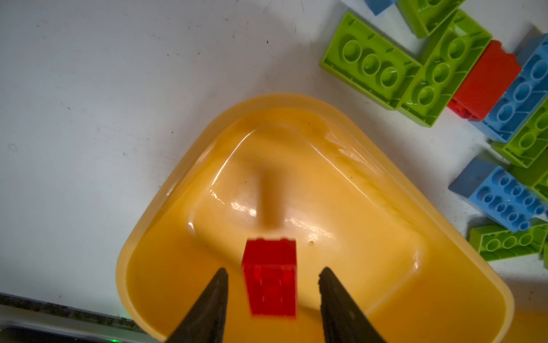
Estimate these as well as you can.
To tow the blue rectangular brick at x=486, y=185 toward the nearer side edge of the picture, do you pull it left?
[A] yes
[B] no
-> B
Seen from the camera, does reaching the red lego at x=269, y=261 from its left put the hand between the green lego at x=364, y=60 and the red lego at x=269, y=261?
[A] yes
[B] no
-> B
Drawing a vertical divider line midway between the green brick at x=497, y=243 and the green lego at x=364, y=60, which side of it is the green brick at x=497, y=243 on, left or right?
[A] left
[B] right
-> B
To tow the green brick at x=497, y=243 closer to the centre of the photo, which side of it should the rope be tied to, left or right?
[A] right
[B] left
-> B
